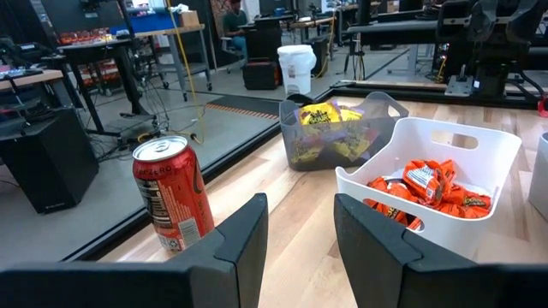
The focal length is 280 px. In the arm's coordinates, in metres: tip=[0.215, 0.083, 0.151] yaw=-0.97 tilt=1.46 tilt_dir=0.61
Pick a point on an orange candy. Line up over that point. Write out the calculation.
Orange candy: at (428, 185)
Going straight down, the gripper lands: below the image
Offset right in the image ~ 0.142 m
Offset up in the image ~ 0.159 m
Image right, in the arm's axes = (cos(yaw), sin(yaw)) = (cos(-0.97), sin(-0.97)) = (0.565, -0.825)
Image up, in the arm's axes = (-sin(yaw), cos(yaw)) = (0.825, 0.565)
Move = offset right * image right + offset up * image up = 0.142 * (0.565, -0.825) + 0.159 * (0.825, 0.565) = (0.211, -0.027) m
Goal = tip + move = (0.215, 0.083) + (0.211, -0.027) = (0.426, 0.056) m
Distance to move = sqrt(0.211**2 + (-0.027)**2) = 0.213 m
Lined up already (within 0.02 m)? 0.213 >= 0.02, so no
